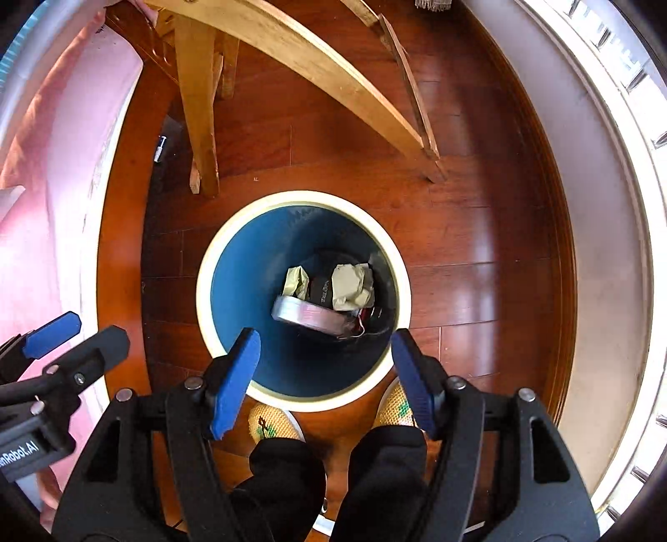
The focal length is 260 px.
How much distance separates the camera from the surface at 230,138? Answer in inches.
22.4 inches
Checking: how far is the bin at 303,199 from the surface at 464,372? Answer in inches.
18.8 inches
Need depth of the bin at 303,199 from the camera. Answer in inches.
10.8 inches
